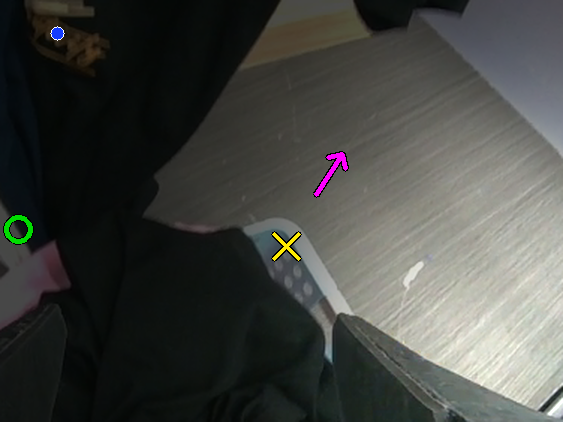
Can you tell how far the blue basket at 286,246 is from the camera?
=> 41.6 centimetres.
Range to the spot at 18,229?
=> 36.1 centimetres.
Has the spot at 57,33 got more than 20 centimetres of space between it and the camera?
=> Yes.
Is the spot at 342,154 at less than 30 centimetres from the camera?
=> No.
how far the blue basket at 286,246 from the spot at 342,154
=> 20.1 centimetres.
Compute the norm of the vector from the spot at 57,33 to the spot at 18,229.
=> 12.5 centimetres.
